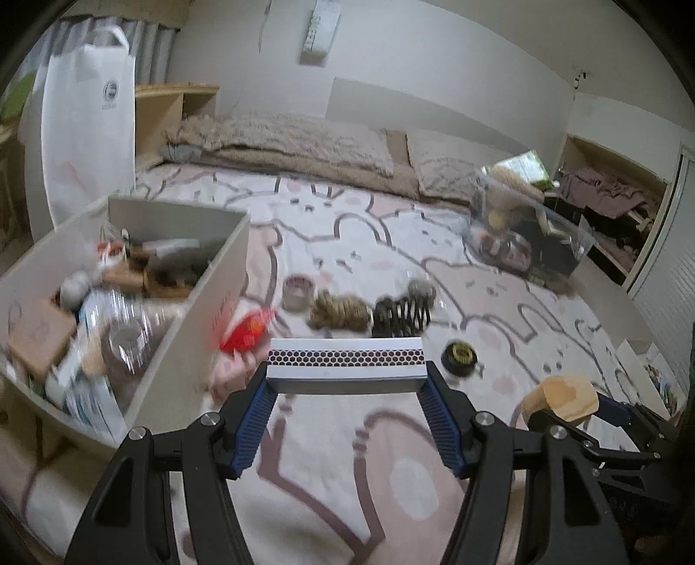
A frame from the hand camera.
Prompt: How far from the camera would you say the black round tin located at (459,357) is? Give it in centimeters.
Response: It's about 31.7 cm away.

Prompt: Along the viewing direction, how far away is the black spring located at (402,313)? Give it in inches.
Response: The black spring located at (402,313) sits about 12.8 in away.

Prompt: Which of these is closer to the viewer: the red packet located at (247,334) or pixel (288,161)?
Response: The red packet located at (247,334) is nearer.

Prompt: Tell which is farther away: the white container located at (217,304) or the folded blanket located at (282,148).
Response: I'd go with the folded blanket.

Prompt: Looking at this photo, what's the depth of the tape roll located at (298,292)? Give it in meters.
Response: Estimated at 0.340 m.

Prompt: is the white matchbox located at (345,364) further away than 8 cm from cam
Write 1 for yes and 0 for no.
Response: 1

